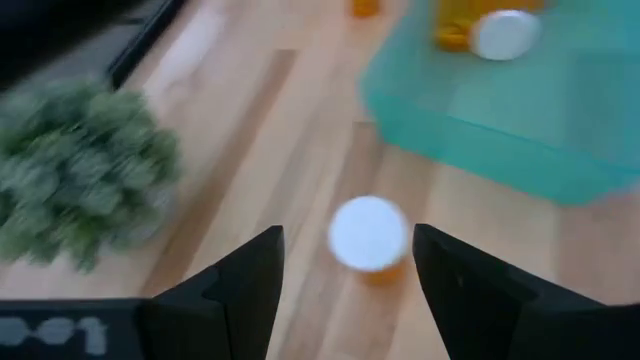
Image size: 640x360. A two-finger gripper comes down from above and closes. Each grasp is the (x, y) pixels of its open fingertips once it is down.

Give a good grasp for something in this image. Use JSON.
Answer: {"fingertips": [[321, 255], [418, 237]]}

